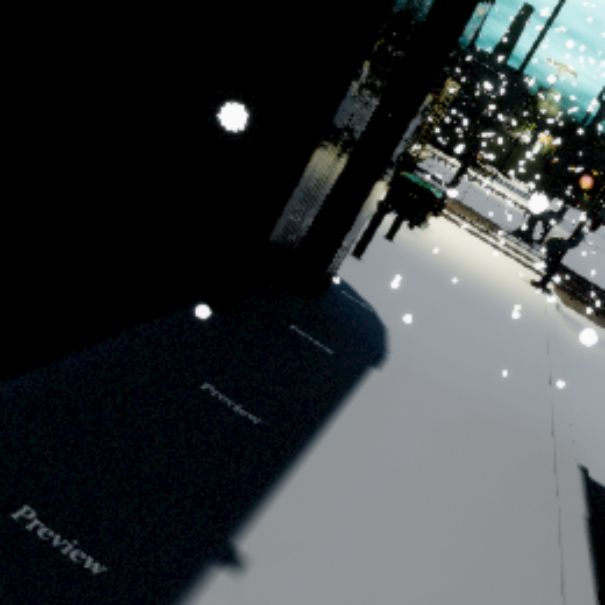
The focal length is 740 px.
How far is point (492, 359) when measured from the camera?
12674 millimetres

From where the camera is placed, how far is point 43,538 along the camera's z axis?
453 cm

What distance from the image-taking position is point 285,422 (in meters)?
7.14

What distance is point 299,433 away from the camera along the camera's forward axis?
23.2 feet

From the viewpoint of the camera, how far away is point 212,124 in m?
6.22

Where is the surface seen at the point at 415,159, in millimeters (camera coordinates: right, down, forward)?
(3973, -4938, 25350)

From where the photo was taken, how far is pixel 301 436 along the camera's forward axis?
7.05 m

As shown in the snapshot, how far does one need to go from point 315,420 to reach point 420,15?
512cm

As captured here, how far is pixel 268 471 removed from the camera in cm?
628

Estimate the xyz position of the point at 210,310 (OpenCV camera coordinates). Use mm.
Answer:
(-1012, 92, 8618)

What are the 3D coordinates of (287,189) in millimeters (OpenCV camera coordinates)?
(-136, -1234, 8163)

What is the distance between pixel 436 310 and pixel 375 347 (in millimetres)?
3789

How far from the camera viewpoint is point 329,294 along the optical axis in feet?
37.2

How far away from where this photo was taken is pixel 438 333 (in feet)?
40.7

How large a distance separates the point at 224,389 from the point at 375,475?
1.65 m
